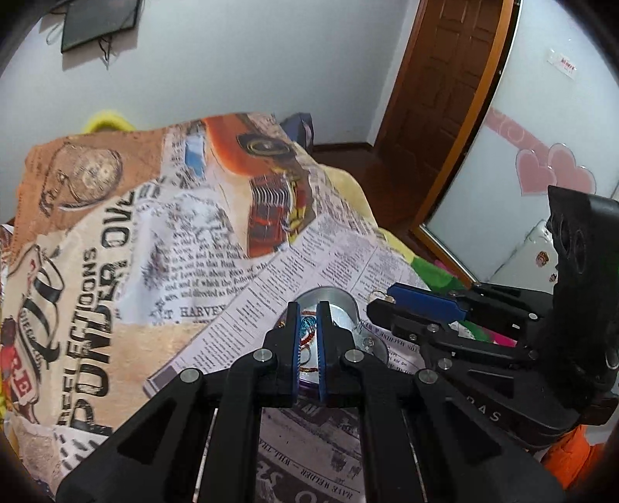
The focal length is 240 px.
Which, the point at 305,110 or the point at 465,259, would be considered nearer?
the point at 465,259

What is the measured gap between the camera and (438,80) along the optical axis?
1.246 meters

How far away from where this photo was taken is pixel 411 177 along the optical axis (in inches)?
71.72

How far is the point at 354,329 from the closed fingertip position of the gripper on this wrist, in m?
0.088

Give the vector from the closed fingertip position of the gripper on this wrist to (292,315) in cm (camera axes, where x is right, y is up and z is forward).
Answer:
(-0.8, 0.4, -2.2)

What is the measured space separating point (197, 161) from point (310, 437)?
1.878ft

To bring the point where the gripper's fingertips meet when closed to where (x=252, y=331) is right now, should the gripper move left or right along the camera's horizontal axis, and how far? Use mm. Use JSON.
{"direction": "left", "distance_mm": 54}

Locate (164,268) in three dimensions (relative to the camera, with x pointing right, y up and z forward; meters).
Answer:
(-0.153, -0.020, 0.217)

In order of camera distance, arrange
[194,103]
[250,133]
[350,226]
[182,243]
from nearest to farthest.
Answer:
[182,243] < [350,226] < [250,133] < [194,103]

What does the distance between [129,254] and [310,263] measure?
0.213m

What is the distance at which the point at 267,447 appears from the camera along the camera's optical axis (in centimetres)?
13.3

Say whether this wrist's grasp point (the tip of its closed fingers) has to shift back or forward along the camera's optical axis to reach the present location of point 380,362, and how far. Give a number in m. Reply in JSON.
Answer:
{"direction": "back", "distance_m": 0.057}

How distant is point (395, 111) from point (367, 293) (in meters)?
1.995

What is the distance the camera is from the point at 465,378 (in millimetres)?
73

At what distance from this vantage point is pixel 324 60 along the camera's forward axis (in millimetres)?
1209

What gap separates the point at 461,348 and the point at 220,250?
0.786 feet

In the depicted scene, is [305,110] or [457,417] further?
[305,110]

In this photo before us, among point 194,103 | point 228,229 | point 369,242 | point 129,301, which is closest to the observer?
point 129,301

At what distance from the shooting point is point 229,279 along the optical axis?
244 mm

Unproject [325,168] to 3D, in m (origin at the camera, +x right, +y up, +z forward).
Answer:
(0.036, 0.193, 0.542)

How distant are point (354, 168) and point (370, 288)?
1714 mm

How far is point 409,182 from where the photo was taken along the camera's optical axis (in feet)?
6.011

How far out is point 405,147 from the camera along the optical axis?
69.53 inches

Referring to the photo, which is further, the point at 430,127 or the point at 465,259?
the point at 430,127

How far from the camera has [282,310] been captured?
23.1 cm

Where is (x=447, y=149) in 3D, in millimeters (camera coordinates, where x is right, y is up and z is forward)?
(1033, 745, 1455)

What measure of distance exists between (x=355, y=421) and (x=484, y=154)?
1153 millimetres
